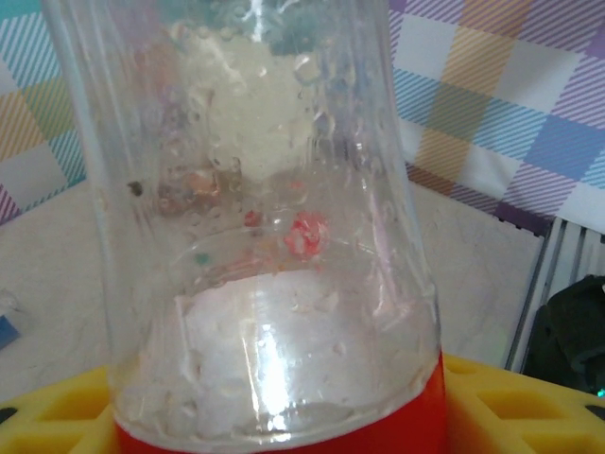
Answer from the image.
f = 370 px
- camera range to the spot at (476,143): 65.2 cm
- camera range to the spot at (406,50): 62.8 cm
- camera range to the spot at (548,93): 54.6 cm
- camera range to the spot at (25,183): 60.3 cm
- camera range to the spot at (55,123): 60.3 cm
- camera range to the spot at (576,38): 49.4 cm
